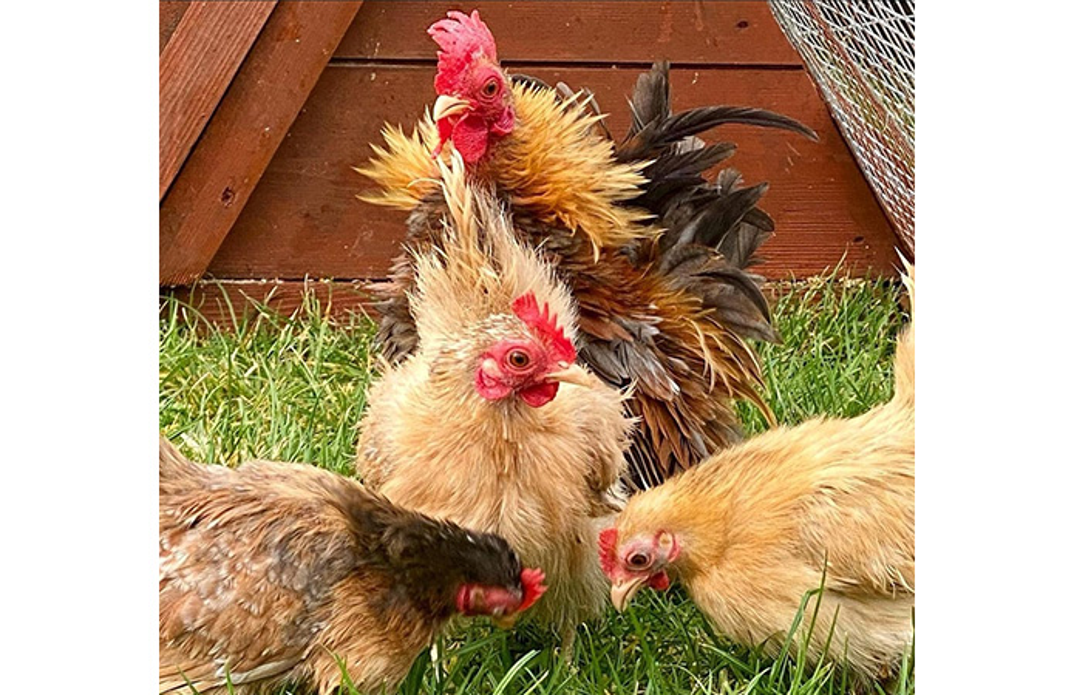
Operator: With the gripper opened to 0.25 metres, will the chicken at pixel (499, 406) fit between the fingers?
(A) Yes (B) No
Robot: A
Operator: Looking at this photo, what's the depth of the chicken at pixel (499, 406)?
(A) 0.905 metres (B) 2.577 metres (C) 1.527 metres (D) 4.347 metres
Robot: A
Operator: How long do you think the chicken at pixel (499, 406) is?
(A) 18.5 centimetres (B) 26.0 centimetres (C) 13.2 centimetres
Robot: B
